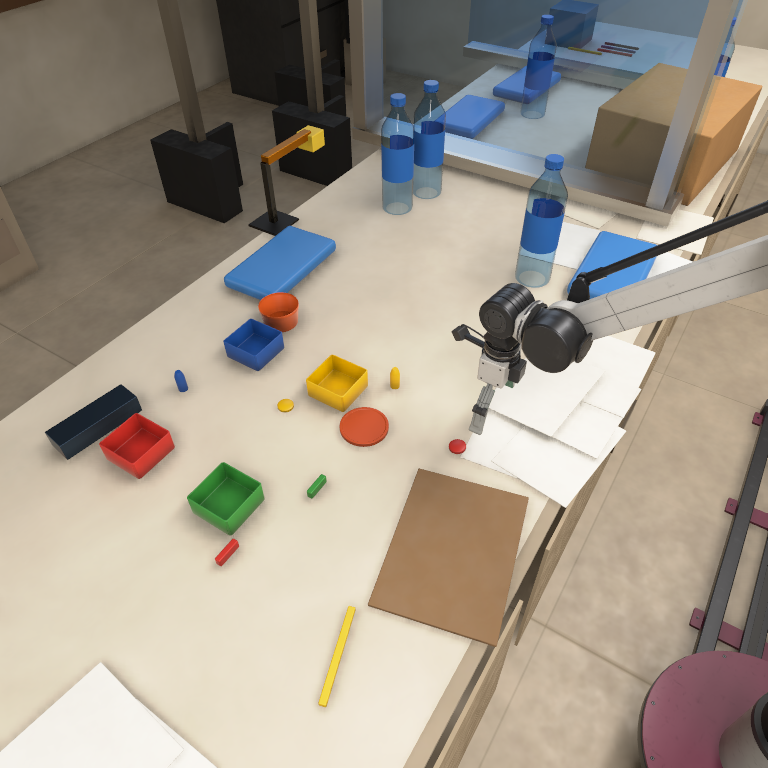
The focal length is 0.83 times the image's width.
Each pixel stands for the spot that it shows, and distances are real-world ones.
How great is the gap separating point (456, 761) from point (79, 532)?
90.3 cm

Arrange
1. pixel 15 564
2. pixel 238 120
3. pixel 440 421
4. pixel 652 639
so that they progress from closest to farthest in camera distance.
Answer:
1. pixel 15 564
2. pixel 440 421
3. pixel 652 639
4. pixel 238 120

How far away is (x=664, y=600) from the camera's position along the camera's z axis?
1.869 meters

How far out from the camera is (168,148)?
3209 mm

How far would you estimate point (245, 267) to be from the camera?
1703 millimetres

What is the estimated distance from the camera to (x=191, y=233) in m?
3.273

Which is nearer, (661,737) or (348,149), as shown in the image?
(661,737)

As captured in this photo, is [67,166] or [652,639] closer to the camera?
[652,639]

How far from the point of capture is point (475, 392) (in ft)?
4.686

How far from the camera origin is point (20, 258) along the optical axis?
2.963 meters

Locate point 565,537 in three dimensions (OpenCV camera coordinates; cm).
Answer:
(46.9, 39.7, 165.6)

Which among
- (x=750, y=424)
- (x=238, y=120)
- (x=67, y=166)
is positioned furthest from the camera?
(x=238, y=120)

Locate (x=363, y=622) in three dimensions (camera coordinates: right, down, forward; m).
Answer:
(-0.034, 0.395, 1.061)

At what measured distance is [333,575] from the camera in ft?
3.676

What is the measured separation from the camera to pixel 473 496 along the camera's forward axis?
1224 mm

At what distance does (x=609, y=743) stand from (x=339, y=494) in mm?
1016

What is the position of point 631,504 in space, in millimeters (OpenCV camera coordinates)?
(812, 395, 2102)

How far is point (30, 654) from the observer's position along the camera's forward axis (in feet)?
3.375

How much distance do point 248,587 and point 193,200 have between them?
271.8 cm

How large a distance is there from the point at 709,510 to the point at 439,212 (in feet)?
4.255

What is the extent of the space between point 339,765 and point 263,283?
1.119 meters

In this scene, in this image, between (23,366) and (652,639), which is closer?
(652,639)

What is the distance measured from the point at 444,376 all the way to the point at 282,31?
3.445m
